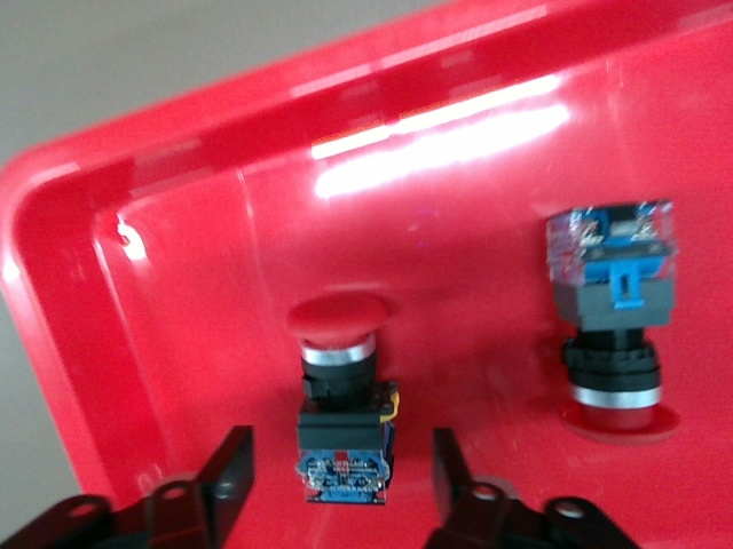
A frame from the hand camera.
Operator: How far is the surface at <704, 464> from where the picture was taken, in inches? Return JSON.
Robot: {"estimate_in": 7.1}
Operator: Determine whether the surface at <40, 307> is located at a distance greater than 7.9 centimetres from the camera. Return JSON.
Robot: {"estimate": true}
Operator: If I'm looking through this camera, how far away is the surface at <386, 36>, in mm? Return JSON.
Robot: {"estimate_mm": 142}
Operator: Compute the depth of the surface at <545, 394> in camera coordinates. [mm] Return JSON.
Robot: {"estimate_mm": 183}
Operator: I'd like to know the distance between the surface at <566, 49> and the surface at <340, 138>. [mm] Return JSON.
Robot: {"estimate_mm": 86}
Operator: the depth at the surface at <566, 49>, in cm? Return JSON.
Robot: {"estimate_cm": 15.3}
